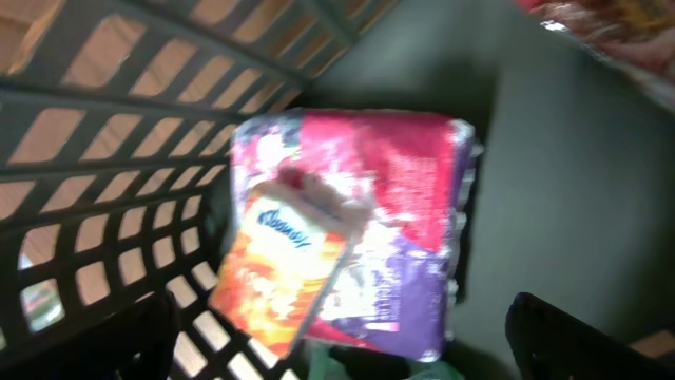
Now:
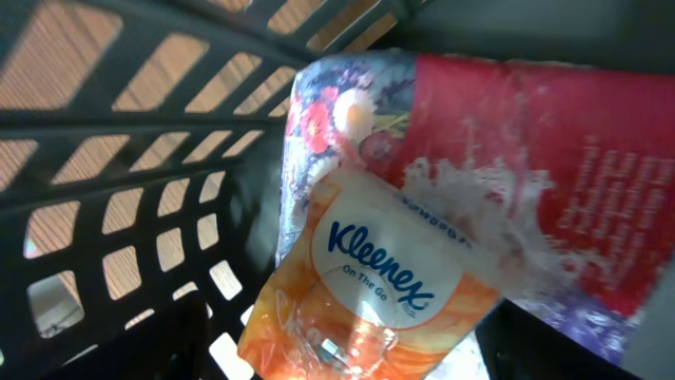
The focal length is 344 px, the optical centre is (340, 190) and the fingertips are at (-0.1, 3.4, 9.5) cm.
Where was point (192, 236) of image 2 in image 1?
[179, 243]
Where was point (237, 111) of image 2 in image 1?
[203, 153]
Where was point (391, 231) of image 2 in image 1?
[291, 211]
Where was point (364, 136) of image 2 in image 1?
[278, 161]
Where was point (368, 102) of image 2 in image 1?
[278, 141]
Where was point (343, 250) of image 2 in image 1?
[265, 224]
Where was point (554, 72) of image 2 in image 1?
[372, 118]
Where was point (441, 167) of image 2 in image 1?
[319, 174]
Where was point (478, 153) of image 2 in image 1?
[338, 164]
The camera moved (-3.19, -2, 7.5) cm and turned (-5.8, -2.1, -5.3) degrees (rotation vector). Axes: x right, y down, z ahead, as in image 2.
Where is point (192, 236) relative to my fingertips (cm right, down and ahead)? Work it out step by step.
Match in image 1: (179, 243)
Lens distortion: small
Without the rotation = (179, 243) rotated by (5.8, 2.1, 5.3) degrees = (193, 193)
Disparity in y = 193 − 236 = -43 px
Pixels from centre = 193 − 190 = 3 px
Depth = (focal length × move down − pixels from centre × move ahead) / disparity = (344 × (-2) − 3 × 7.5) / (-43) = (-688 − 22.5) / (-43) = -710.5 / (-43) = 16.5 cm
Right of the camera = (x − centre x) × depth / focal length = (192 − 340) × 16.5 / 344 = -7.1 cm
Down from the camera = (y − centre y) × depth / focal length = (236 − 190) × 16.5 / 344 = 2.2 cm
Offset = (right, down, depth) − fingertips = (-7.1, 2.2, 16.5) − (-0.1, 3.4, 9.5) = (-7.0, -1.2, 7.0) cm
Between the fingers? no
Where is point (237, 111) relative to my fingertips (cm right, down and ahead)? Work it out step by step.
Match in image 1: (203, 153)
Lens distortion: small
Without the rotation = (203, 153) rotated by (5.8, 2.1, 5.3) degrees = (221, 106)
Disparity in x = 221 − 237 = -16 px
Pixels from centre = 221 − 340 = -119 px
Depth = (focal length × move right − pixels from centre × move ahead) / disparity = (344 × (-3.19) − (-119) × 7.5) / (-16) = (-1097.36 − (-892.5)) / (-16) = -204.86 / (-16) = 12.8 cm
Right of the camera = (x − centre x) × depth / focal length = (237 − 340) × 12.8 / 344 = -3.8 cm
Down from the camera = (y − centre y) × depth / focal length = (111 − 190) × 12.8 / 344 = -2.9 cm
Offset = (right, down, depth) − fingertips = (-3.8, -2.9, 12.8) − (-0.1, 3.4, 9.5) = (-3.7, -6.3, 3.3) cm
Between the fingers? no
